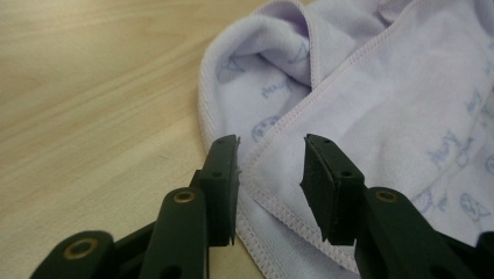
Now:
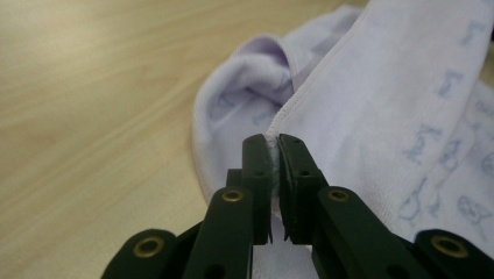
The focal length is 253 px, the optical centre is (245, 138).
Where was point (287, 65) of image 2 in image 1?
[307, 36]
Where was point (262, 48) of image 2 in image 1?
[283, 13]
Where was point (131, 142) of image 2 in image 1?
[129, 96]
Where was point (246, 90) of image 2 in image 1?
[258, 56]
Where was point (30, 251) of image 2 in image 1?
[2, 204]
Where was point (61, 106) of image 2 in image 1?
[49, 46]
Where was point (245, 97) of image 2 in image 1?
[256, 63]
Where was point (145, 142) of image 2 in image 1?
[145, 98]
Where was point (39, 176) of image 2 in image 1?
[18, 120]
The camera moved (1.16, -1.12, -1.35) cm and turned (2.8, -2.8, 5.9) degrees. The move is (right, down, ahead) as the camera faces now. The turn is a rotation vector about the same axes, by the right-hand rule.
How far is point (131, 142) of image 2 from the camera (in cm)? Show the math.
Same point in image 1: (129, 96)
Lens distortion: small
Without the rotation = (129, 96) rotated by (-2.8, 2.8, -5.9) degrees = (141, 120)
Shift in y = 120 - 142 = -22 px
Pixels from centre = 120 - 138 = -18 px
Depth = (focal length * move down - pixels from centre * move ahead) / shift = (253 * (-1.12) - (-18) * (-1.35)) / (-22) = (-283.36 - 24.3) / (-22) = -307.66 / (-22) = 14.0 cm
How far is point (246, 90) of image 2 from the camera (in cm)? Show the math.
Same point in image 1: (258, 56)
Lens distortion: small
Without the rotation = (258, 56) rotated by (-2.8, 2.8, -5.9) degrees = (262, 68)
Shift in y = 68 - 90 = -22 px
Pixels from centre = 68 - 138 = -70 px
Depth = (focal length * move down - pixels from centre * move ahead) / shift = (253 * (-1.12) - (-70) * (-1.35)) / (-22) = (-283.36 - 94.5) / (-22) = -377.86 / (-22) = 17.2 cm
